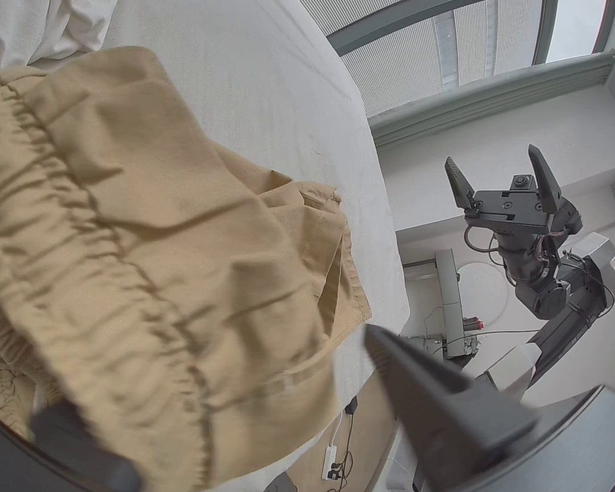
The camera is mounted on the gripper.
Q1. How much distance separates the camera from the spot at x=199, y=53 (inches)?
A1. 7.0 in.

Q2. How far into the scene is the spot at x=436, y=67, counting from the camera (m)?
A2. 1.208 m.

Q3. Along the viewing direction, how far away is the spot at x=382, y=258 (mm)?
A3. 722 mm.

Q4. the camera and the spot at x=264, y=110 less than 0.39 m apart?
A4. Yes.

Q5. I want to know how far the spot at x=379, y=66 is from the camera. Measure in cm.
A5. 121.4 cm.

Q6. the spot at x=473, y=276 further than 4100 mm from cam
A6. No.

